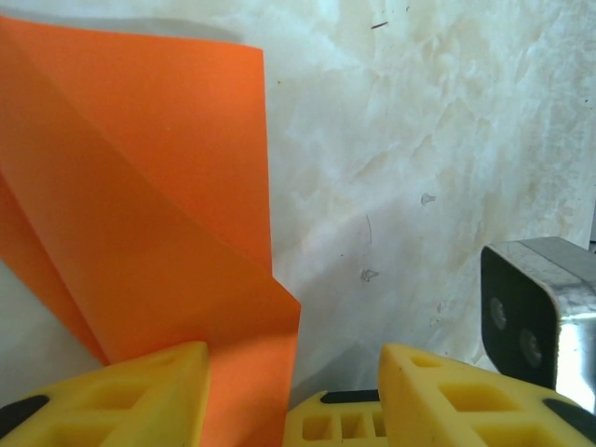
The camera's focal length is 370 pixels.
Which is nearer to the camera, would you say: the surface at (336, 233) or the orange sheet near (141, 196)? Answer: orange sheet near (141, 196)
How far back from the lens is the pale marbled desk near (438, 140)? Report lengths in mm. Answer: 179
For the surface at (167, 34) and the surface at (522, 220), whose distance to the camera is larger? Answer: surface at (522, 220)
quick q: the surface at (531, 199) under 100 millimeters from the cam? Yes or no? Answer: No
